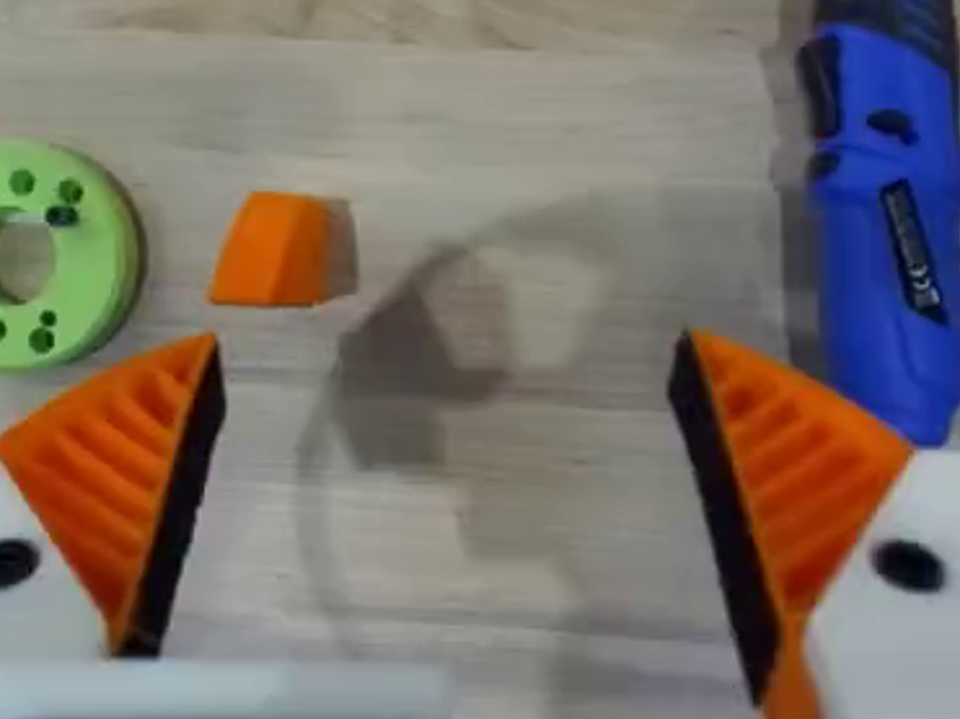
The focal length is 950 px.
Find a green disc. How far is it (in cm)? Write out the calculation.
Location: (3, 182)
Endpoints: (19, 140), (19, 368)
Span in the image = 368 − 140 = 228 px
Real span ≈ 8.6 cm
Distance = focal length × real span / span in the image = 950 × 8.6 / 228 = 35.8 cm
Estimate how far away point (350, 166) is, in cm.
37.2
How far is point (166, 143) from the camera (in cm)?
37.5
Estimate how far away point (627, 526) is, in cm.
36.8
